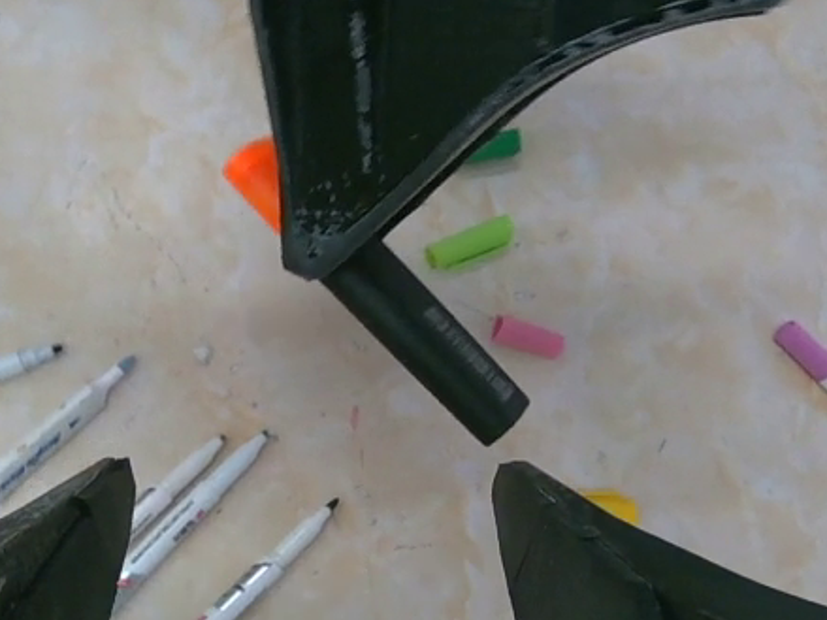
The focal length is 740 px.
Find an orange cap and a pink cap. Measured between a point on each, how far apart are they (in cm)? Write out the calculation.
Orange cap: pixel (251, 170), depth ~ 19.9 cm
Pink cap: pixel (518, 334), depth ~ 32.1 cm
Gap in the image plane ~ 10.9 cm
Depth gap = 32.1 - 19.9 = 12.2 cm
Distance = sqrt(gap in the image plane**2 + depth gap**2) = sqrt(10.9**2 + 12.2**2) = 16.4 cm
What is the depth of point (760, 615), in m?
0.072
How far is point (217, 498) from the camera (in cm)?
28.3
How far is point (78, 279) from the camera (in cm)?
29.9
